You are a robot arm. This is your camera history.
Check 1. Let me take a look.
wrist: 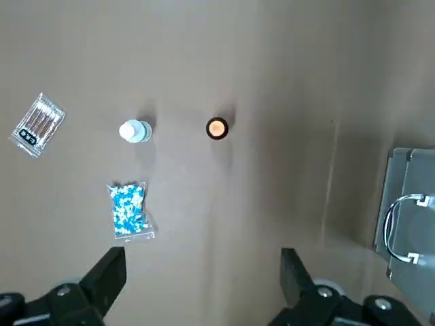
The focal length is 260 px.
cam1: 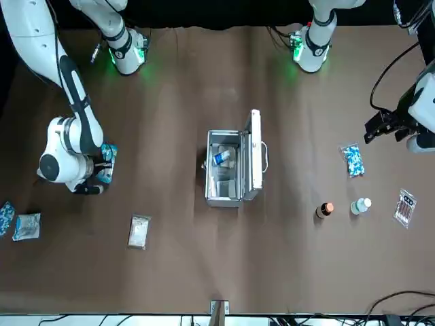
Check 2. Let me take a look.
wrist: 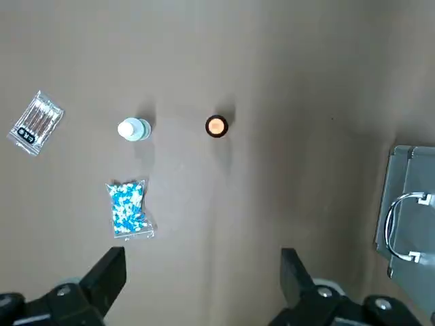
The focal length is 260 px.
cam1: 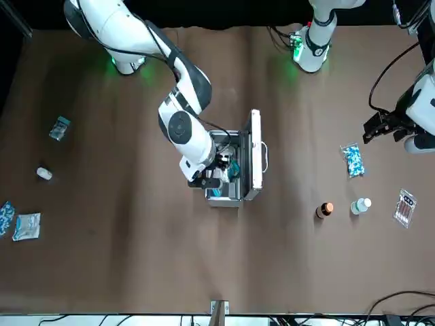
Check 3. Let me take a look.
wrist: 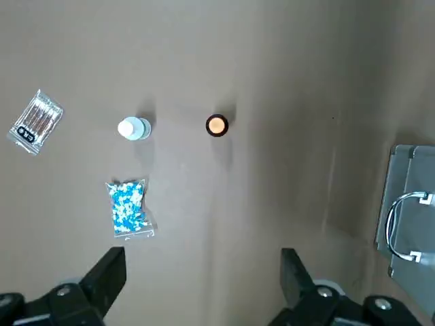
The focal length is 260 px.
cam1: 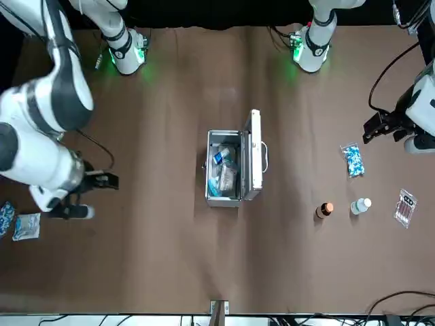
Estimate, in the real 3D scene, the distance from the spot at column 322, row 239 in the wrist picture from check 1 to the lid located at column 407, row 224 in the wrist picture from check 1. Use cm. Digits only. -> 19.8
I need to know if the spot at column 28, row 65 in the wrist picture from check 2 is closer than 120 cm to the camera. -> Yes.
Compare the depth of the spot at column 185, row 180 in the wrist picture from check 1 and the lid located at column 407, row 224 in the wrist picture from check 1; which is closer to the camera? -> lid located at column 407, row 224 in the wrist picture from check 1
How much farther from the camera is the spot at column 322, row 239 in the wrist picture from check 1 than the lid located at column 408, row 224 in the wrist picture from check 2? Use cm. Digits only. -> 16.6
